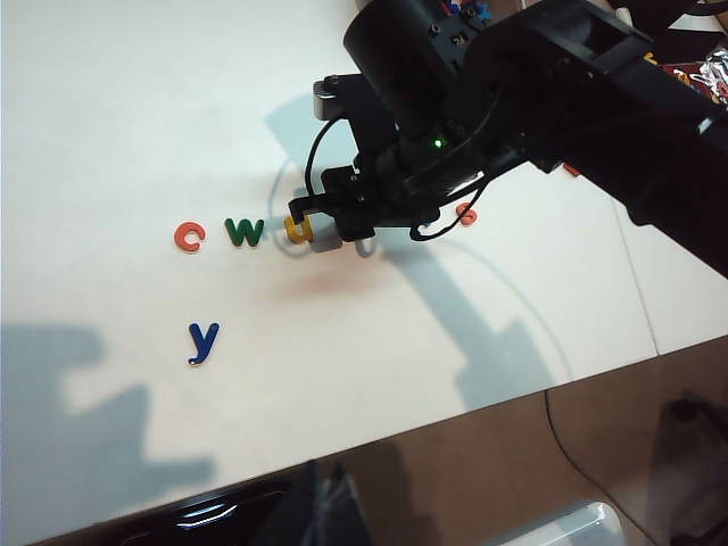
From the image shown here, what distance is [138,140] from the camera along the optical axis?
431mm

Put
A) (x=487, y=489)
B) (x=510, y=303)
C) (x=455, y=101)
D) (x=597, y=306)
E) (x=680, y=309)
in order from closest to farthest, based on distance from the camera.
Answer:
(x=455, y=101) → (x=510, y=303) → (x=597, y=306) → (x=680, y=309) → (x=487, y=489)

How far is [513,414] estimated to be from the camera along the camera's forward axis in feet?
4.718

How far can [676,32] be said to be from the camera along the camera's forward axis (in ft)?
2.560

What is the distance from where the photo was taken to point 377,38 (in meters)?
0.292

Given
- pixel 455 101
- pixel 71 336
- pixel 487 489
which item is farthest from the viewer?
pixel 487 489

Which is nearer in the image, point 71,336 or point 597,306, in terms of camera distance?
point 71,336

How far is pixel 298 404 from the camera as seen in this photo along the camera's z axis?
433mm

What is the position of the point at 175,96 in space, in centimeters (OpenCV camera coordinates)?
(-17.3, -15.6, 45.3)

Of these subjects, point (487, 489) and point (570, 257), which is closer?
point (570, 257)

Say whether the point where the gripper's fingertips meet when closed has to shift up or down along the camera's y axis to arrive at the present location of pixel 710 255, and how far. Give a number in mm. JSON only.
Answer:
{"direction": "up", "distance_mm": 46}

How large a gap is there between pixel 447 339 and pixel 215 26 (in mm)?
368

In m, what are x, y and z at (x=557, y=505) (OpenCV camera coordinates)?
(0.506, 0.636, 1.427)

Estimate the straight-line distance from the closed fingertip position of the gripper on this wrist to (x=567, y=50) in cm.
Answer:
20.4

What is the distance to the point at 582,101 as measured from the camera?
0.227 metres

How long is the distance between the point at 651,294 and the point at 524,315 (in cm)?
19.8

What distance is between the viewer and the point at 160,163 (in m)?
0.434

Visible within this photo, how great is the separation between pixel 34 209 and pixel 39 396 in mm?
138

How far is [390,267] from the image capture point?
1.637 feet

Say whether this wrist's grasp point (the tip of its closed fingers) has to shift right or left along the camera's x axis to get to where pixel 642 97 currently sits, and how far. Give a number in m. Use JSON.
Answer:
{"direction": "right", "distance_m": 0.121}

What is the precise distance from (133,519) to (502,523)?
1193mm

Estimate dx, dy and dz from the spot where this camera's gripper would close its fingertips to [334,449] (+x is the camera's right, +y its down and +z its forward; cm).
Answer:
(-2.4, 11.0, 34.2)

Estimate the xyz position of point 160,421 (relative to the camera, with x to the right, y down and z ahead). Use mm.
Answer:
(-160, 110, 390)

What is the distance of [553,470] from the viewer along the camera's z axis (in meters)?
1.449

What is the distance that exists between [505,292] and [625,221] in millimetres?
217
